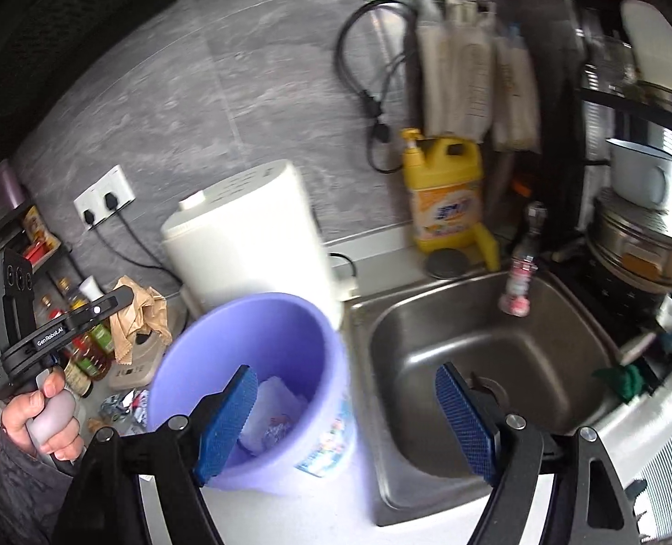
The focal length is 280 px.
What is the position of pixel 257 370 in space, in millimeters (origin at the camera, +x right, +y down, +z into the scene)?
(-98, 120, 323)

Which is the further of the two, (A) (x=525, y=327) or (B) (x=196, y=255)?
(A) (x=525, y=327)

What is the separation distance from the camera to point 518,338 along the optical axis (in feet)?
1.53

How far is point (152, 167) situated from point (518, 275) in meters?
0.65

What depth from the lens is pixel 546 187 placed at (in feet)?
1.28

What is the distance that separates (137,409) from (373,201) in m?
0.57

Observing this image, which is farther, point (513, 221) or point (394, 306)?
point (513, 221)

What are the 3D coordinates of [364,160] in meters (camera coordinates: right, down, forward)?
(0.051, -0.206, 0.487)

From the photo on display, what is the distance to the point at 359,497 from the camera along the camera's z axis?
0.23m

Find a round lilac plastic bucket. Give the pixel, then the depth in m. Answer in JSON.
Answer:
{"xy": [253, 329], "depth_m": 0.296}

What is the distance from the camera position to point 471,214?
47.3 centimetres

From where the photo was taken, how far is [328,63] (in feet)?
1.25

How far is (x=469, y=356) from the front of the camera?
494 millimetres

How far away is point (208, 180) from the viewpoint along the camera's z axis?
18.65 inches

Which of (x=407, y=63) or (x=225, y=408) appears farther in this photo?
(x=407, y=63)

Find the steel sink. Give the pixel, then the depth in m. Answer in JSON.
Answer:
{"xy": [481, 365], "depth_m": 0.472}

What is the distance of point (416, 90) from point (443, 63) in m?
0.08

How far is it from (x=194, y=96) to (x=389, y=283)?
49.6 cm

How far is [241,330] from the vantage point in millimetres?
296
